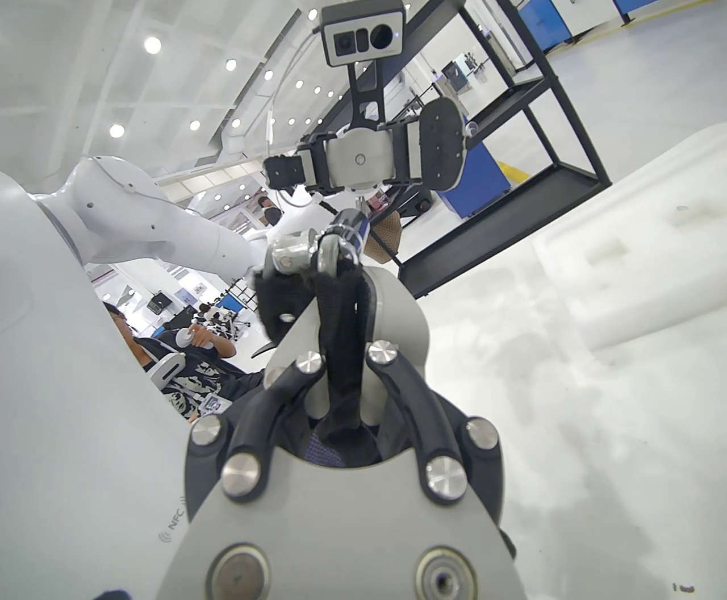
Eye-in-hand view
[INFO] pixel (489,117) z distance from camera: 87.8 centimetres
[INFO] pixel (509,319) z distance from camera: 39.6 centimetres
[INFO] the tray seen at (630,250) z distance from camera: 29.1 centimetres
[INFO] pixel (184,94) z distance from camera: 451.6 centimetres
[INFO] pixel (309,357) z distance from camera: 8.9 centimetres
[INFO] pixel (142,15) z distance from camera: 301.8 centimetres
